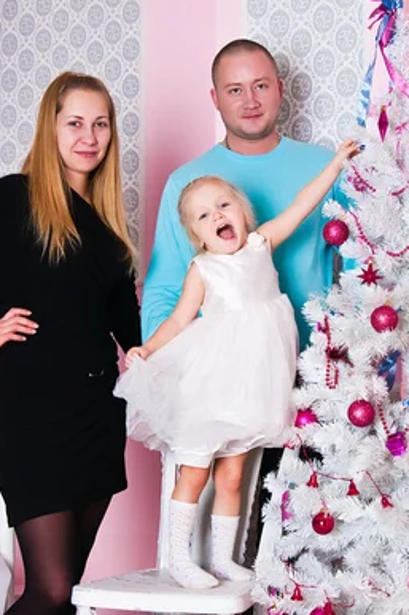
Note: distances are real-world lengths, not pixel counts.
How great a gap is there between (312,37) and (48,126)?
3.07 feet

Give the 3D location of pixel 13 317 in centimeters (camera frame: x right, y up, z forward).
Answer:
(-42, -2, 245)

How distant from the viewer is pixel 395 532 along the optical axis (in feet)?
7.51

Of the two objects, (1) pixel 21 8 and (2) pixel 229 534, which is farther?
(1) pixel 21 8

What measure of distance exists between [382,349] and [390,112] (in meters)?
0.54

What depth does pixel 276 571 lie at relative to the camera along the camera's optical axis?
2.36 meters

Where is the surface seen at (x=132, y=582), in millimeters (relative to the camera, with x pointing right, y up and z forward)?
(-160, -612, 2484)

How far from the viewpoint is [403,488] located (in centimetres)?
232

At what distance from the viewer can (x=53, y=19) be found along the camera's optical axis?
3.85 meters

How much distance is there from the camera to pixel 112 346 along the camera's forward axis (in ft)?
8.57

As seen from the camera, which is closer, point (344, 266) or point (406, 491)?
point (406, 491)

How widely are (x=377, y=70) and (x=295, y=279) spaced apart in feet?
2.08

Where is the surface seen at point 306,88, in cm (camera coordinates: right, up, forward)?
(28, 61, 314)

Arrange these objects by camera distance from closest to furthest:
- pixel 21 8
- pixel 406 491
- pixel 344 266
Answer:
pixel 406 491, pixel 344 266, pixel 21 8

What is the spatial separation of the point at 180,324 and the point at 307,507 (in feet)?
1.70

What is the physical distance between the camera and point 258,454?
8.86ft

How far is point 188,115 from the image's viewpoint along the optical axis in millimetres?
3604

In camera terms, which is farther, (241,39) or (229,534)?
(241,39)

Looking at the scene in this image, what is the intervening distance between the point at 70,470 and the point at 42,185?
64 centimetres

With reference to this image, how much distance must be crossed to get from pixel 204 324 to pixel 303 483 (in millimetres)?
418

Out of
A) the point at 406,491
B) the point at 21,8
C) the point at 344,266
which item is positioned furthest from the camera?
the point at 21,8

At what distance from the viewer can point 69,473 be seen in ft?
7.99

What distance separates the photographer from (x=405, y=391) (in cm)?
242
